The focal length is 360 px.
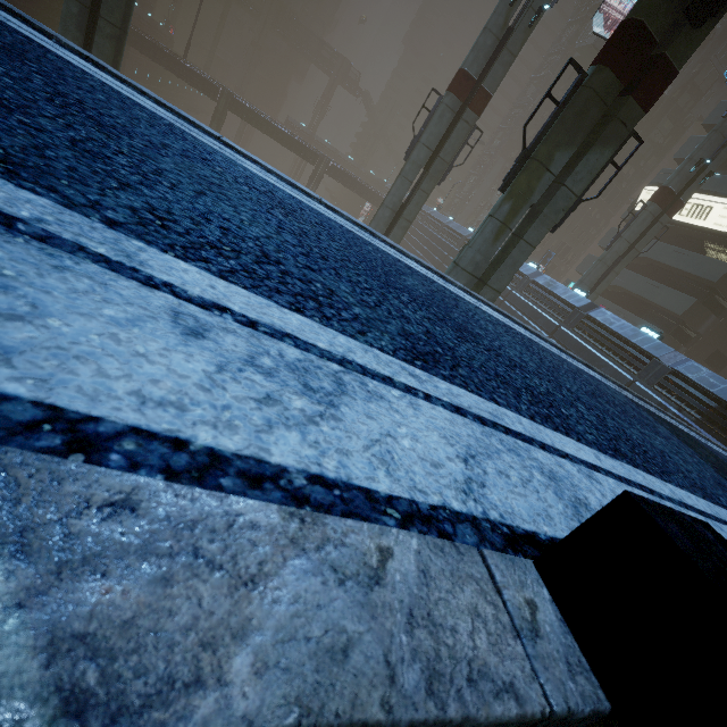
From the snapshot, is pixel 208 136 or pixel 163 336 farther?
pixel 208 136

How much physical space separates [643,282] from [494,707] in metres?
39.8

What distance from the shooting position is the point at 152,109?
3.13 metres

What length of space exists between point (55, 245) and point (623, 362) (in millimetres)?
23461

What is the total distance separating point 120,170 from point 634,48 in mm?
13443

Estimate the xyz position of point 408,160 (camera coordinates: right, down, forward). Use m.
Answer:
(2.45, -11.08, 19.86)

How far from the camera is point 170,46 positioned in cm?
6044

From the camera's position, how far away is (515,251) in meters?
12.0

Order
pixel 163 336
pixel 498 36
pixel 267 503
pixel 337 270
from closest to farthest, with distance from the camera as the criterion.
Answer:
pixel 267 503 < pixel 163 336 < pixel 337 270 < pixel 498 36

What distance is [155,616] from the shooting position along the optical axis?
0.40m

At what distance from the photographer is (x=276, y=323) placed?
1.18 metres

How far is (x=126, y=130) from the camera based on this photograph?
2098mm

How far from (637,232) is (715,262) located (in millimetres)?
8540

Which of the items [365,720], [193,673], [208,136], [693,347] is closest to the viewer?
[193,673]

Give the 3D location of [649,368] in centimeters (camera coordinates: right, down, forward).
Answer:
(1422, 25, 1809)

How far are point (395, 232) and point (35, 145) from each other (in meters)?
21.8

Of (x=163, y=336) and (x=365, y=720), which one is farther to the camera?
(x=163, y=336)

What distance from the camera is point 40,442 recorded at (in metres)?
0.52

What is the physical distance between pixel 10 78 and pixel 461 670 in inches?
109

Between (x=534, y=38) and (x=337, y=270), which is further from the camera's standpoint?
(x=534, y=38)

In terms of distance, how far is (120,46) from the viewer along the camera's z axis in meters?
15.5

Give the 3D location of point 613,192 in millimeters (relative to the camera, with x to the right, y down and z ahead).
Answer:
(34755, -23721, 50438)

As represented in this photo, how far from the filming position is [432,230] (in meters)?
44.3
